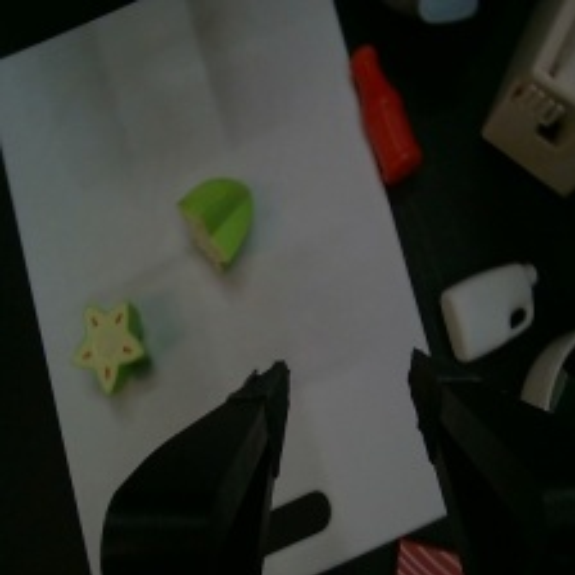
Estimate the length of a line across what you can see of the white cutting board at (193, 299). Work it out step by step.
Real span ≈ 27.2 cm
Edges: (41, 332), (400, 256)
Span in pixels = √((400 − 41)² + (332 − 256)²) = 367 px
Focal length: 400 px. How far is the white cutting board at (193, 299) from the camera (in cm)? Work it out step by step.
Distance = focal length × real span ÷ span in pixels = 400 × 27.2 ÷ 367 = 29.6 cm
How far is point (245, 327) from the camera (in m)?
0.298
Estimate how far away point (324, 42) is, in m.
0.305
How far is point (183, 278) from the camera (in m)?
0.300
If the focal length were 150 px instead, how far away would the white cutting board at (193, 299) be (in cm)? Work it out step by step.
Distance = focal length × real span ÷ span in pixels = 150 × 27.2 ÷ 367 = 11.1 cm
